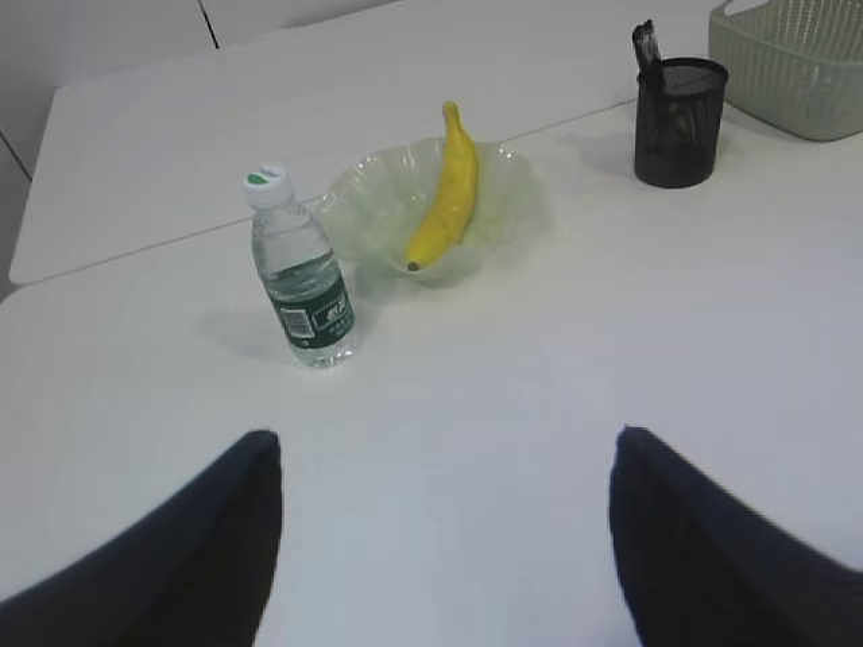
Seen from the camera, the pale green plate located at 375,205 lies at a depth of 27 inches.
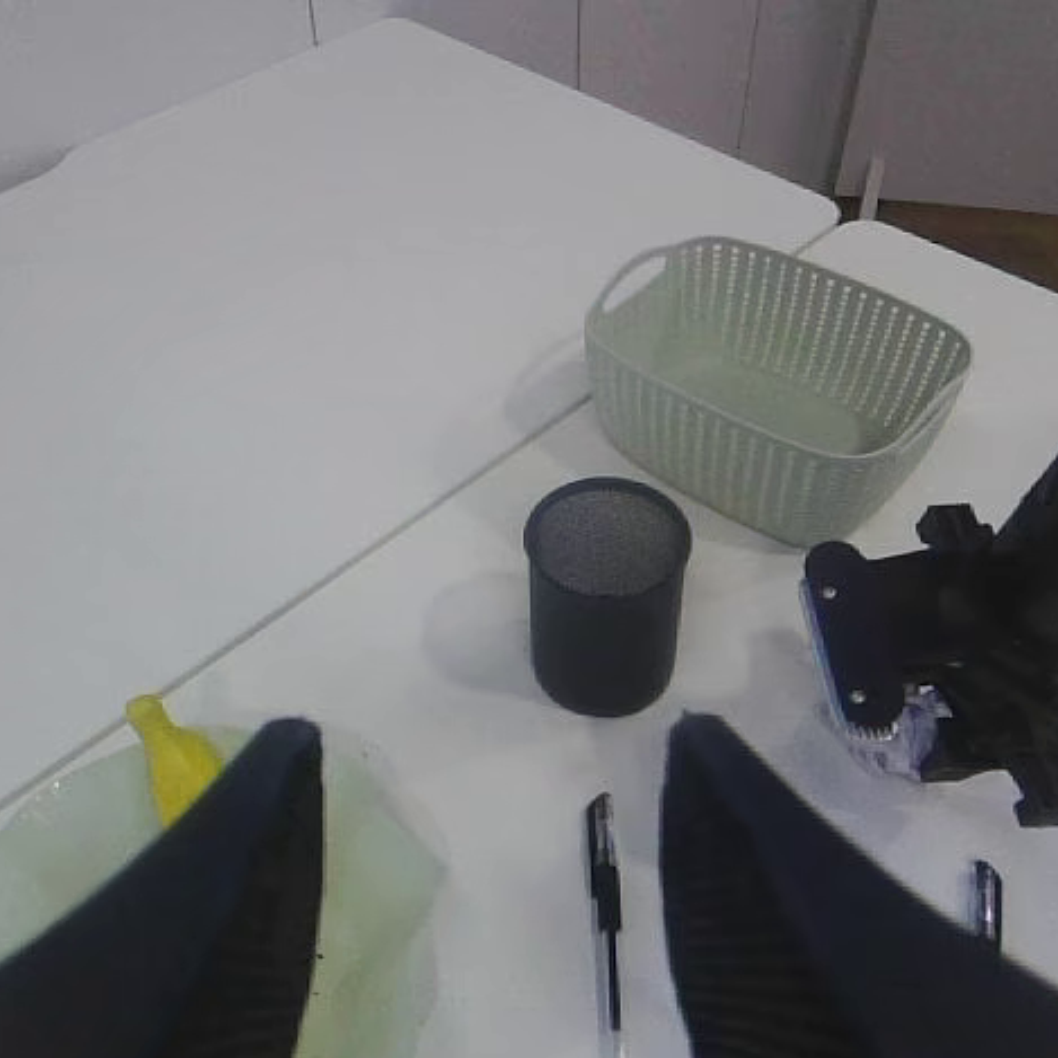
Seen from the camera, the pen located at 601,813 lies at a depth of 22 inches.
